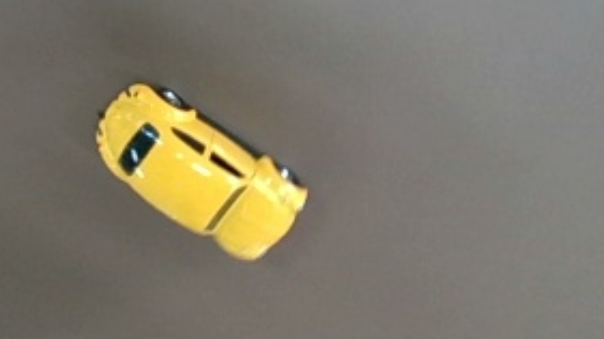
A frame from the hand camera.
From this photo, how wide is the car located at column 200, row 172?
=> 1.9 inches
how long is the thing, the car located at column 200, row 172
=> 4.1 inches
